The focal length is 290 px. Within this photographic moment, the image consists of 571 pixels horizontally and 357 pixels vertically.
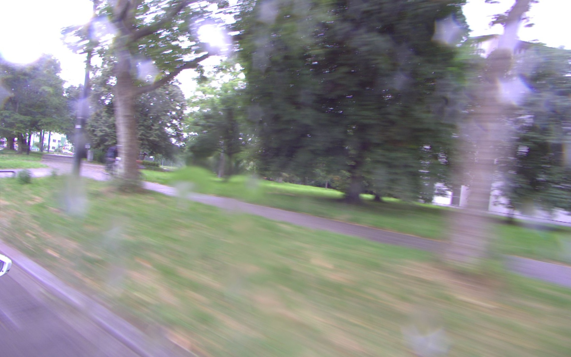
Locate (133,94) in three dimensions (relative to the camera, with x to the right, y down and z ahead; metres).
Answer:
(-4.83, -2.81, 9.28)

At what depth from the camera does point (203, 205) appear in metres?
8.86

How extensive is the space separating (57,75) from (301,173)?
34.9m

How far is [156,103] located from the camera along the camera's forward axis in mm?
34267

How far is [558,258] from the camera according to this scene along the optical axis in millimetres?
6996

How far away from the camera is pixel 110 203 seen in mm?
7944

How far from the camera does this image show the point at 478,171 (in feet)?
13.2

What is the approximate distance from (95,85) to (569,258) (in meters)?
38.2

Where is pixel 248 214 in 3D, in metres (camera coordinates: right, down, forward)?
(-1.06, 0.75, 8.15)

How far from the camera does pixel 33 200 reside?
7396 mm

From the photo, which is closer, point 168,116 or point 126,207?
point 126,207

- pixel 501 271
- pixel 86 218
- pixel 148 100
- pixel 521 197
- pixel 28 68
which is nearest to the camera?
pixel 501 271

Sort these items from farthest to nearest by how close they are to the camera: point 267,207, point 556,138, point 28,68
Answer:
point 28,68 > point 556,138 > point 267,207

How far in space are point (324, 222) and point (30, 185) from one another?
951cm

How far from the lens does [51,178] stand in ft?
41.7

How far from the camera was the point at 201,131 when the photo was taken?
67.1ft

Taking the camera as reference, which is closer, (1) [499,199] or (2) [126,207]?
(1) [499,199]

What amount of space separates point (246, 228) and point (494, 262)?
4.40 metres

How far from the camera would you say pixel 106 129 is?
30172mm

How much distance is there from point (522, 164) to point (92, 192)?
64.0ft

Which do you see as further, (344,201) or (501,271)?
(344,201)

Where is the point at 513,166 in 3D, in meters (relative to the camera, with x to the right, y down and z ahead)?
(12.15, -1.06, 15.73)

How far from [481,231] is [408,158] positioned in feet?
26.6
